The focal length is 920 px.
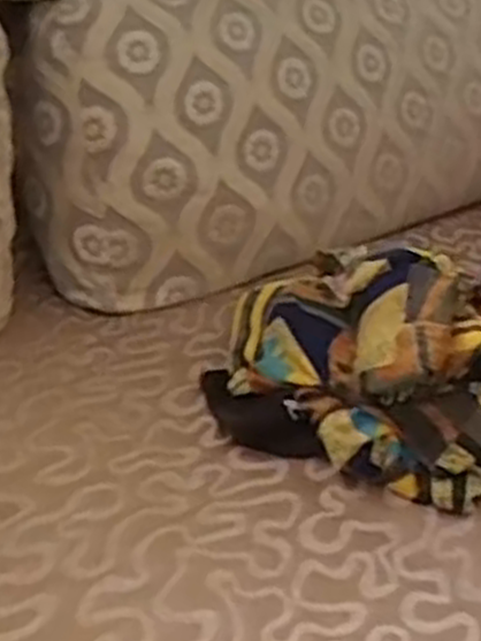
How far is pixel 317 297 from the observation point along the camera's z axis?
85.5 cm

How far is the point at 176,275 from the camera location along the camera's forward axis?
0.97 metres

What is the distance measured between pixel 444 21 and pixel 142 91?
0.44 metres

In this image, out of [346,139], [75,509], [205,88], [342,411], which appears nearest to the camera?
[75,509]

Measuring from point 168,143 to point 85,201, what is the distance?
0.10m

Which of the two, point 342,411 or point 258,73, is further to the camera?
point 258,73

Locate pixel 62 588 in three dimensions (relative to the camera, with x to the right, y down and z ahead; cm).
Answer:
(-11.6, 17.5, 63.5)

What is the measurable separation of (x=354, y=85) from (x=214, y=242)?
25.2 cm

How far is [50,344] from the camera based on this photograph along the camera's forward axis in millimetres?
901

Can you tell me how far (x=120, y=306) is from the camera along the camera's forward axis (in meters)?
0.98

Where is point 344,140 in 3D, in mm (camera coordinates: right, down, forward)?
(119, -205, 1032)

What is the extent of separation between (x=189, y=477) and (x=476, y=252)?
1.679 ft

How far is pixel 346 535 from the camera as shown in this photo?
0.72 m

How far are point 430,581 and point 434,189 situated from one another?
588 mm

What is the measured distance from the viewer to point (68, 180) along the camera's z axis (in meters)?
0.90

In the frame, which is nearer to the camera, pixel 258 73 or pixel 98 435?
pixel 98 435

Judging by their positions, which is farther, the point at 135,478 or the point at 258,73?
the point at 258,73

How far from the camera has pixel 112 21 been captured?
887 mm

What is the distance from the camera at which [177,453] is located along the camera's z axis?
2.541 ft

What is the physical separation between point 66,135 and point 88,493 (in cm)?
36.0

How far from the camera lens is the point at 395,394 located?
0.74 metres

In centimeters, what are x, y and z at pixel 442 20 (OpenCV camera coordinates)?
(25.1, -37.3, 110.6)

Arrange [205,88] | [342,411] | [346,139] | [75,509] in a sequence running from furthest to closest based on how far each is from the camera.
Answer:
[346,139] > [205,88] > [342,411] > [75,509]
